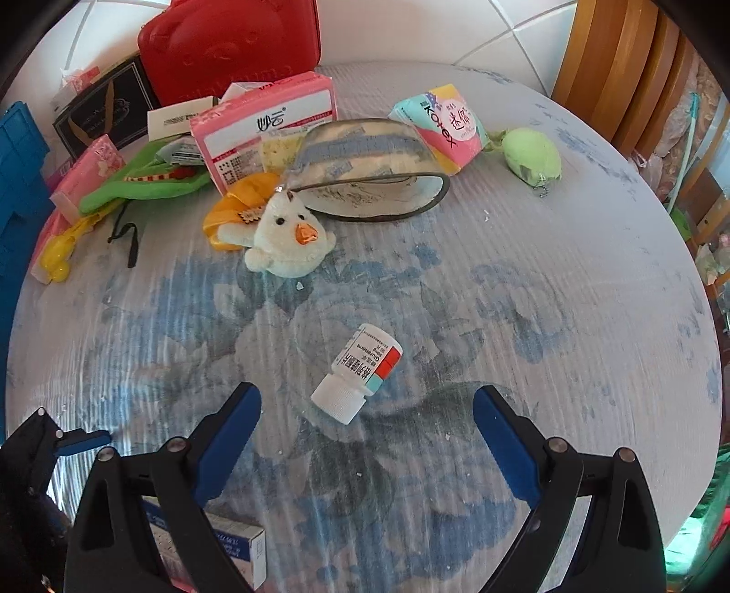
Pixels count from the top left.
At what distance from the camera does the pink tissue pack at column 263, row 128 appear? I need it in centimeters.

17.0cm

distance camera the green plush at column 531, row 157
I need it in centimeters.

20.7cm

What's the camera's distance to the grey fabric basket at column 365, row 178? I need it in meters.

0.166m

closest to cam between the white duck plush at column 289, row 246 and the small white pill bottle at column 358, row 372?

the small white pill bottle

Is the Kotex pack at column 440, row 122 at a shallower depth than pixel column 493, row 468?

nope

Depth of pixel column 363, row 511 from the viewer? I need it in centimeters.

12.6cm

